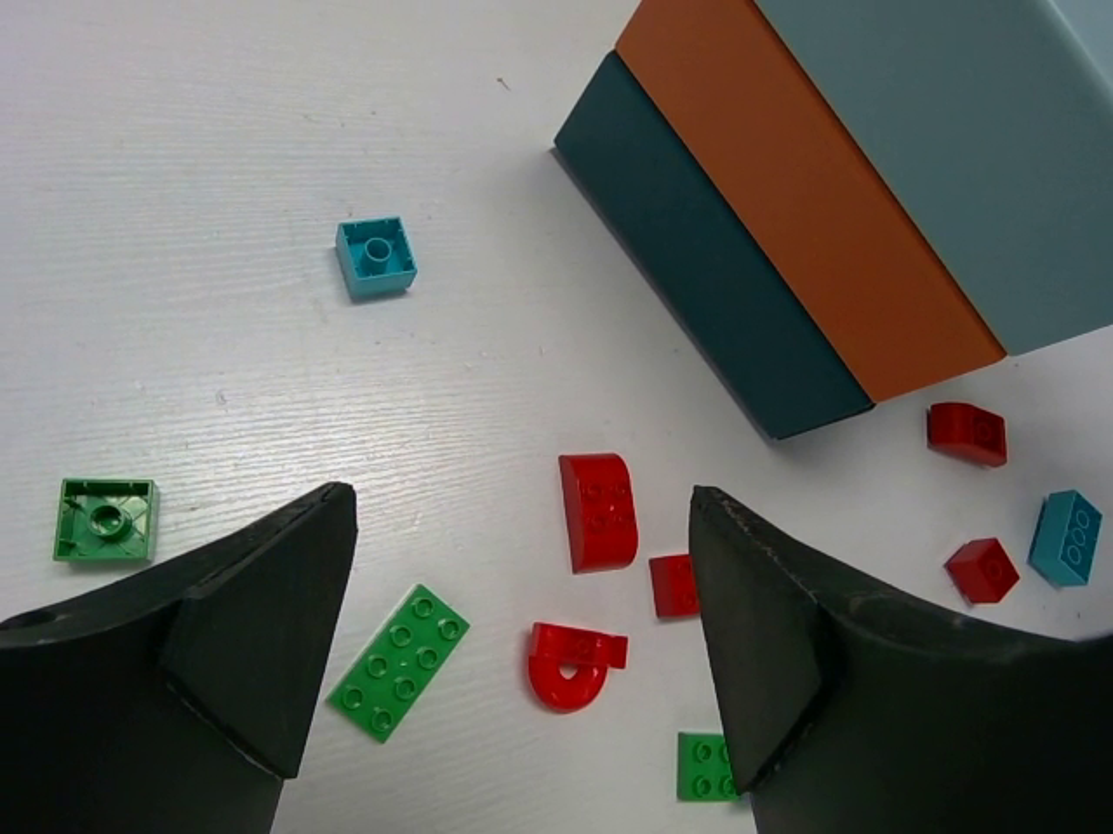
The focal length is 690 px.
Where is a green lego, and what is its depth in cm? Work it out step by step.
Position in the image: (411, 647)
Endpoints: (355, 721), (446, 605)
Apparent size = sqrt((446 - 355)^2 + (721 - 605)^2) = 147 px
Physical size ≈ 6.2 cm
Depth = focal length * physical size / apparent size = 690 * 6.2 / 147 = 29.1 cm
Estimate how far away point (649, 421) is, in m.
0.401
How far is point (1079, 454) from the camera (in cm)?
54.9
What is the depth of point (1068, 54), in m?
0.216
